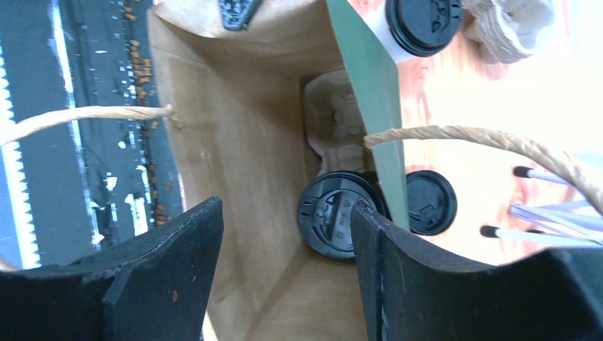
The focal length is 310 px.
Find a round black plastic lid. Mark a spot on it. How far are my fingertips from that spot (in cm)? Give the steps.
Where the fingertips would meet: at (286, 205), depth: about 14.9 cm
Round black plastic lid: at (342, 187), depth: about 28.7 cm
Ahead = object depth - fingertip depth = 28.7 - 14.9 = 13.8 cm
Right of the fingertips: about 4.7 cm
Down from the fingertips: about 0.0 cm
Distance = sqrt(ahead^2 + right^2 + down^2) = sqrt(13.8^2 + 4.7^2 + 0.0^2) = 14.6 cm
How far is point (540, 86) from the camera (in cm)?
53.9
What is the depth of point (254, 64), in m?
0.243
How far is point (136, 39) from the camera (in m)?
0.358
